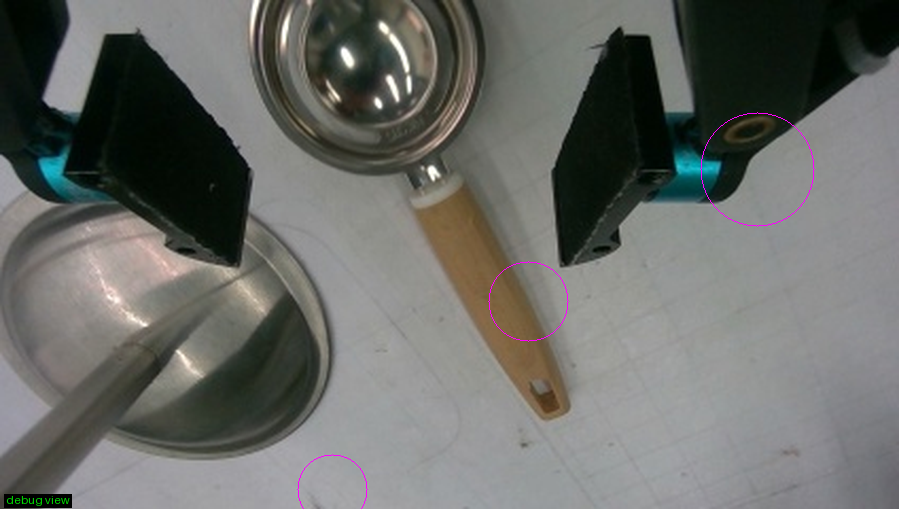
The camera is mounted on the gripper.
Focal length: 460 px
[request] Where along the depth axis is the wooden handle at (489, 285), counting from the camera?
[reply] approx. 17 cm
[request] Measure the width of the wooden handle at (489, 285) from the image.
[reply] approx. 2 cm
